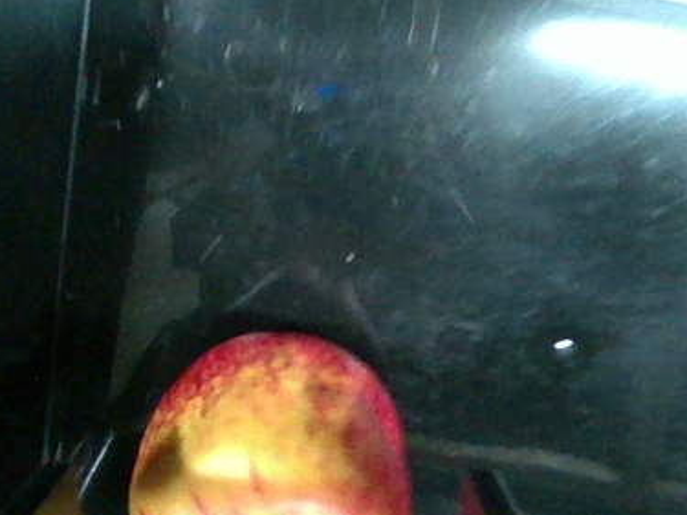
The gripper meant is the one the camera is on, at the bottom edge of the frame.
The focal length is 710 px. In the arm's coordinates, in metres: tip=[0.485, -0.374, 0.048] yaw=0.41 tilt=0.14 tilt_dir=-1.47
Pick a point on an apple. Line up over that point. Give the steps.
Apple: at (273, 504)
Going straight down, the gripper lands at: (269, 511)
Error right in the image ≈ 0.004 m
Error up in the image ≈ 0.014 m
Image right, in the arm's axes = (cos(yaw), sin(yaw)) = (cos(0.41), sin(0.41)) = (0.917, 0.399)
Image up, in the arm's axes = (-sin(yaw), cos(yaw)) = (-0.399, 0.917)
Move = error right × image right + error up × image up = 0.004 × (0.917, 0.399) + 0.014 × (-0.399, 0.917) = (-0.002, 0.014) m
Target = tip + move = (0.485, -0.374) + (-0.002, 0.014) = (0.483, -0.360) m
Length of the move = √((-0.002)² + 0.014²) = 0.014 m
Already lined up (within 0.02 m)? 0.014 < 0.02, so yes
